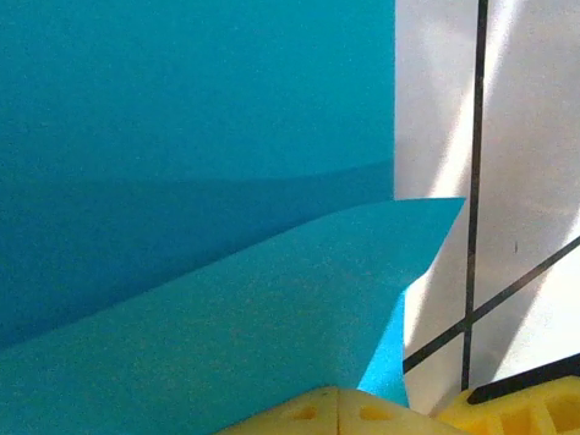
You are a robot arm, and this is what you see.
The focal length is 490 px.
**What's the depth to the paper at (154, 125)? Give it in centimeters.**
6 cm.

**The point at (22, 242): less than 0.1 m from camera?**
Yes.

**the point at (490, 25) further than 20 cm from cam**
No.

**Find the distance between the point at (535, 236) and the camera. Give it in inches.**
6 in.

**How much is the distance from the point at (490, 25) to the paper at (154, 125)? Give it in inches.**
3 in.

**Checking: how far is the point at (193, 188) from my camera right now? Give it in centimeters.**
6 cm.

